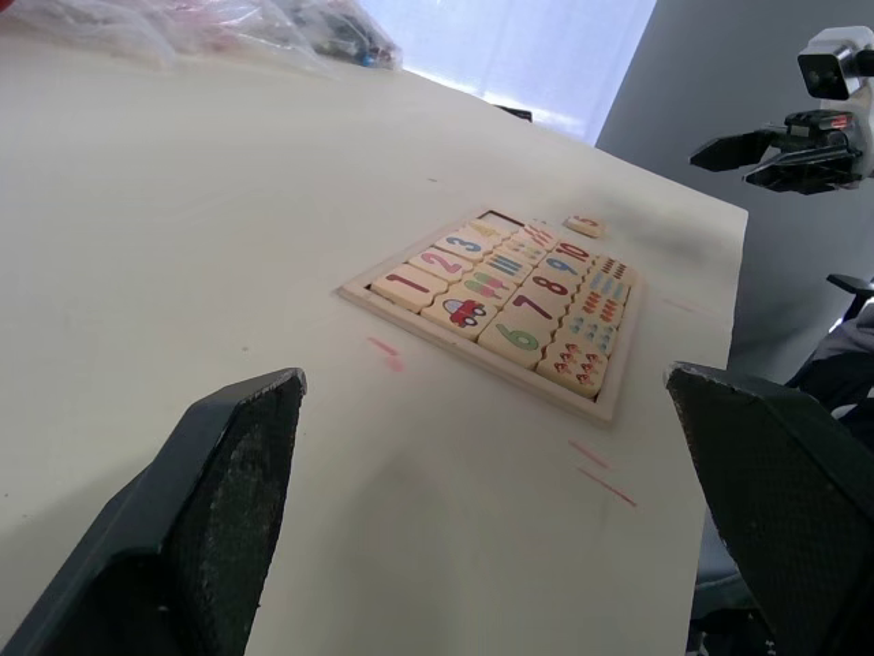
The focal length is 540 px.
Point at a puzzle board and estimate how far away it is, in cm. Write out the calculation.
Location: (516, 297)
Endpoints: (414, 244), (629, 352)
Apparent span = sqrt((629 - 414)**2 + (352 - 244)**2) = 241 px
Actual span ~ 13.0 cm
Distance from the camera = focal length * actual span / apparent span = 540 * 13.0 / 241 = 29.1 cm
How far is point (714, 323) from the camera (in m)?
0.361
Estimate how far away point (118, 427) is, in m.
0.145
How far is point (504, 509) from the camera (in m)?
0.166
